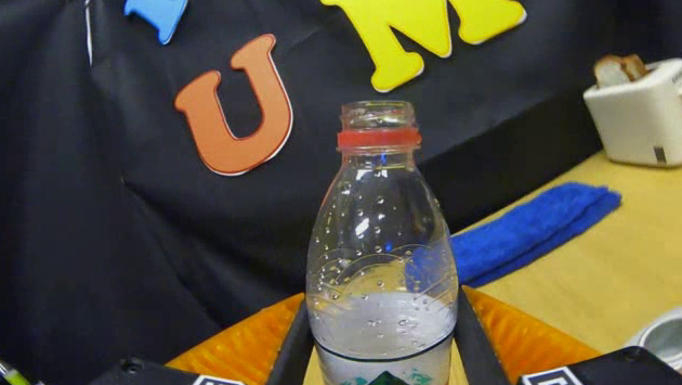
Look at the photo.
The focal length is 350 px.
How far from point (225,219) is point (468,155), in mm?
463 millimetres
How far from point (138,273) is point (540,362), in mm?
764 millimetres
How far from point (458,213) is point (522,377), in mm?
523 millimetres
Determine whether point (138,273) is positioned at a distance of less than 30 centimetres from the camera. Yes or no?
no
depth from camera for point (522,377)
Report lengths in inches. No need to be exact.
3 inches
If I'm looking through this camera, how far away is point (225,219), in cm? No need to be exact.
64 centimetres
